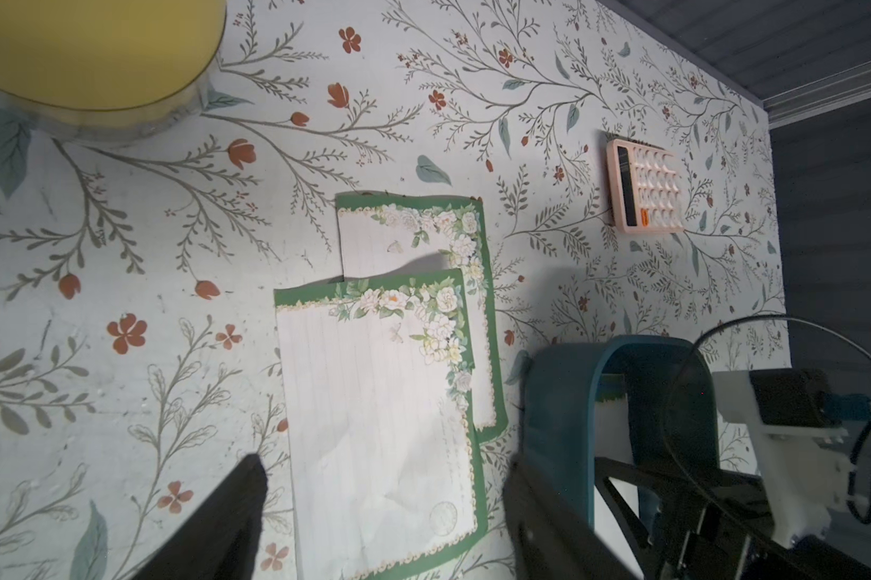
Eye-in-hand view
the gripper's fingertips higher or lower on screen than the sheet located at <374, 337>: lower
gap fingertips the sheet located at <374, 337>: 133 mm
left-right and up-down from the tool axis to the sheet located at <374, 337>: left: 5 mm; down: 51 mm
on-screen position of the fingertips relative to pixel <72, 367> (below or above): below
